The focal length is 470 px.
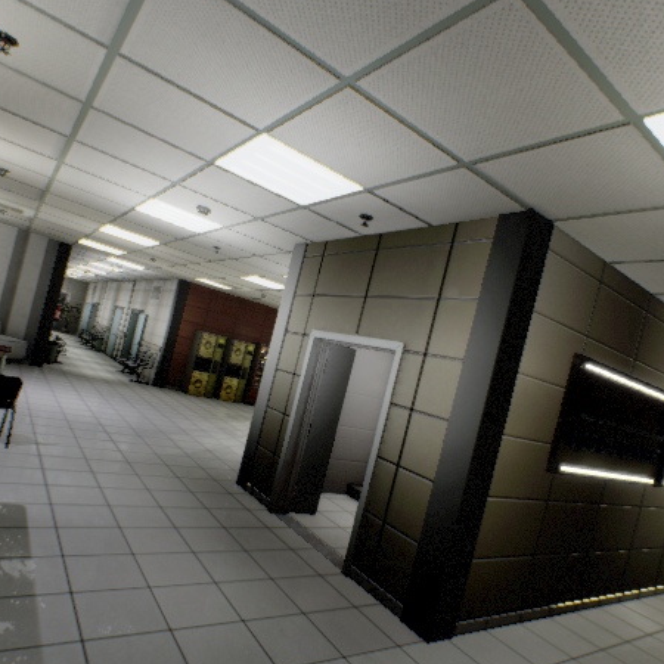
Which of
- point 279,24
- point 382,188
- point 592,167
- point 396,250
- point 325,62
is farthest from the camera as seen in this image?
point 396,250

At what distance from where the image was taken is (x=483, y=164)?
312 centimetres

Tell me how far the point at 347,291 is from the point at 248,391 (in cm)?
1026

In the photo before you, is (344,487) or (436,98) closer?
(436,98)

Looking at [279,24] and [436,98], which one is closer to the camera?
[279,24]

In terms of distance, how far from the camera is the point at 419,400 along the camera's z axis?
4032 millimetres

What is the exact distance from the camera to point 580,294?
13.6ft

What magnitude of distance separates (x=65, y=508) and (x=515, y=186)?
14.8 feet

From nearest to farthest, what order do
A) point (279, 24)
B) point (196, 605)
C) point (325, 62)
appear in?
point (279, 24) → point (325, 62) → point (196, 605)

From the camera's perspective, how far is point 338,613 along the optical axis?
3.46 meters

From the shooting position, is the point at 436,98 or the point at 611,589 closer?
the point at 436,98

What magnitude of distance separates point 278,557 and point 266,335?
39.2ft

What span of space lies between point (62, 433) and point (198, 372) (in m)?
7.33

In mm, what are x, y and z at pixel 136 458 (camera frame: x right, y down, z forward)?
(-2626, 1708, 6148)

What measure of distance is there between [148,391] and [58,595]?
33.3 feet

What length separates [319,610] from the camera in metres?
3.43

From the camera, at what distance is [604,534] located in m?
4.88

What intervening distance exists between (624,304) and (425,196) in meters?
2.35

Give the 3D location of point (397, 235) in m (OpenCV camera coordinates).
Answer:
(0.65, -0.94, 4.81)

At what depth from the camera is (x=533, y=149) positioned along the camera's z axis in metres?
2.82

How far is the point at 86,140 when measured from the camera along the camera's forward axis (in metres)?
4.43

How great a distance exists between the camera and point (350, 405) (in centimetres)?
689

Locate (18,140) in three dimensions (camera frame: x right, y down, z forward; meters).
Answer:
(-3.23, -1.94, 4.91)
